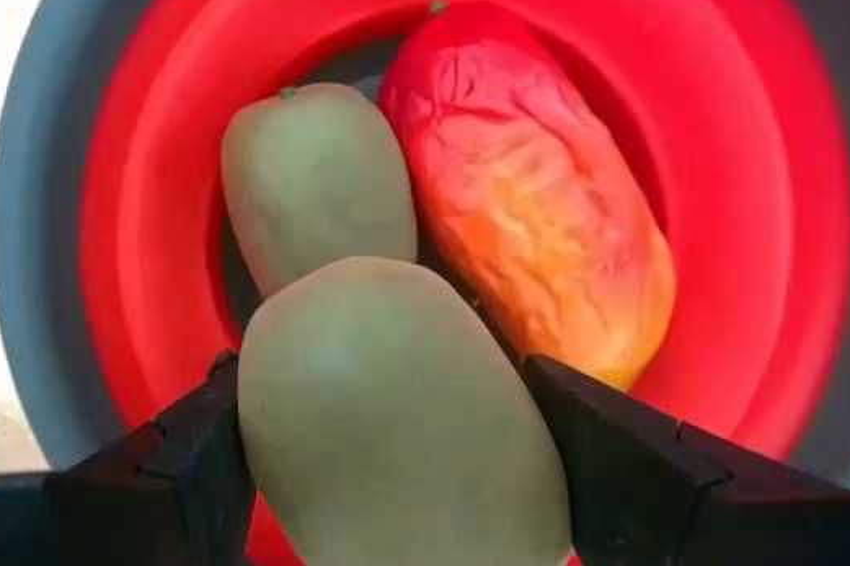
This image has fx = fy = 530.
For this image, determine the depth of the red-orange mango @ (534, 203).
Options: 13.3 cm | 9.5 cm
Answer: 13.3 cm
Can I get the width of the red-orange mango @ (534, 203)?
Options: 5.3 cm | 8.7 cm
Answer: 5.3 cm
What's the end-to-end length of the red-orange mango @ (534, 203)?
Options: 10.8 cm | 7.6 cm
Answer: 10.8 cm
